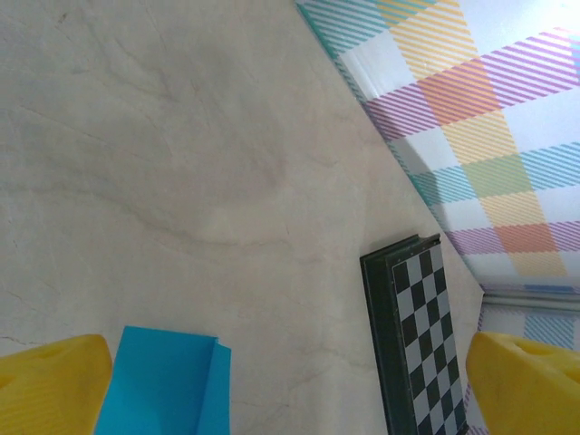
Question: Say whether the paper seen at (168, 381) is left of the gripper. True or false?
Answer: True.

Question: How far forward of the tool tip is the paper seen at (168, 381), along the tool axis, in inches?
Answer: 6.0 inches.

